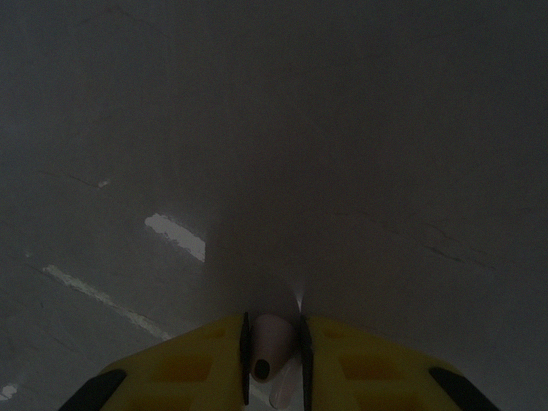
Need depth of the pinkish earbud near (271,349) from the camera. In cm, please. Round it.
About 8 centimetres from the camera.

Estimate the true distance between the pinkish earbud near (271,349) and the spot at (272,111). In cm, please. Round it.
Best guess: 6 centimetres.

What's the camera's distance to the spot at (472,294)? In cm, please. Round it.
About 8 centimetres from the camera.

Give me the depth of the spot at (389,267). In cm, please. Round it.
It's about 8 centimetres away.

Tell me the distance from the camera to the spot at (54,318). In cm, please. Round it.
Maybe 10 centimetres.

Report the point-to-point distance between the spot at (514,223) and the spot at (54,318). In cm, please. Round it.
They're about 13 centimetres apart.

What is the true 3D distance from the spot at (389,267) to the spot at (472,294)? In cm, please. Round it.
~2 centimetres

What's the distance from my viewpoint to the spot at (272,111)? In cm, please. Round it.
Maybe 7 centimetres.

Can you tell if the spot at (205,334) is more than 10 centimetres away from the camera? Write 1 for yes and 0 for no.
0

